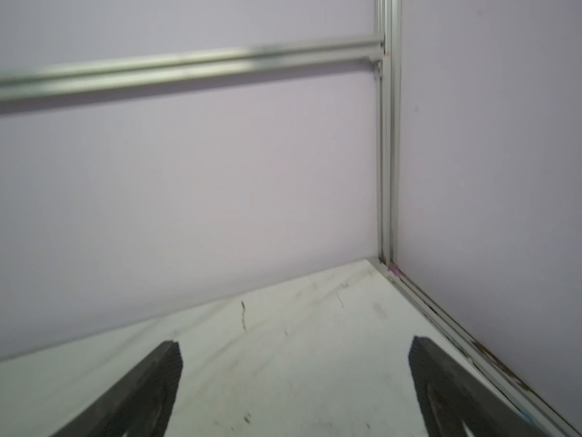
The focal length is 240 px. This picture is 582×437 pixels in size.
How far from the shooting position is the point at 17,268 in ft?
1.369

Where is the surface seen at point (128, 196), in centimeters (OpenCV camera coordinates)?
(-27.6, -3.6, 41.7)

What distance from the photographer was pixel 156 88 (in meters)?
0.372

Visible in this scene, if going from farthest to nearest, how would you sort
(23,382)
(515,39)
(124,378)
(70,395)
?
(23,382) > (70,395) > (515,39) > (124,378)

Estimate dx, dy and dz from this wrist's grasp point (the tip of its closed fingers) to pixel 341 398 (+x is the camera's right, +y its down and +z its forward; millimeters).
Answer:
(62, 156, 207)

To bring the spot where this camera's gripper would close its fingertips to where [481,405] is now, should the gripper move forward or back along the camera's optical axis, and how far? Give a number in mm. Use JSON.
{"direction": "back", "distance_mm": 34}

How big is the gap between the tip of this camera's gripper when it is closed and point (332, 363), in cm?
29.0

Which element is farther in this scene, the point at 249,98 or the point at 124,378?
the point at 249,98

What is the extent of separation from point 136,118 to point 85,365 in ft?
1.222

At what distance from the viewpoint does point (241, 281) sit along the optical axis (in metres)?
0.517

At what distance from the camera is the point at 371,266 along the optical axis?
52.3 centimetres

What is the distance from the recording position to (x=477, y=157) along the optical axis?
320mm

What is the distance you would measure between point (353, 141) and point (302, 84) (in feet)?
0.465

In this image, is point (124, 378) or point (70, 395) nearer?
point (124, 378)

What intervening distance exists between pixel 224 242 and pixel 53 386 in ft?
1.016

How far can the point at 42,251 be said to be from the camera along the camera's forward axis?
1.372 ft

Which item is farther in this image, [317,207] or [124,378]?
[317,207]

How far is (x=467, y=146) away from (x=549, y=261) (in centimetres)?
15.4

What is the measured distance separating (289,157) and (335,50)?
6.98 inches

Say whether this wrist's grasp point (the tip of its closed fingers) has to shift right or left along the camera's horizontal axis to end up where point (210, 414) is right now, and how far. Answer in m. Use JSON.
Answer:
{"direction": "left", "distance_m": 0.097}

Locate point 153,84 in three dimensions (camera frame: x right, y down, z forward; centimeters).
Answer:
(-20.9, -19.1, 36.9)

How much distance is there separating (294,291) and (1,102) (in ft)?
1.705

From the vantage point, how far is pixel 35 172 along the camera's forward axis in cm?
37.6

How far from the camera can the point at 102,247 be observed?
43.6 cm

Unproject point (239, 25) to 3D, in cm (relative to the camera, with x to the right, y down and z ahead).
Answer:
(-8.0, -28.1, 37.2)

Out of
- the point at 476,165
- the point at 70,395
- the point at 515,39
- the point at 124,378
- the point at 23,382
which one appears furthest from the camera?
the point at 23,382

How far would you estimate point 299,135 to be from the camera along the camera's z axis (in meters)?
0.449
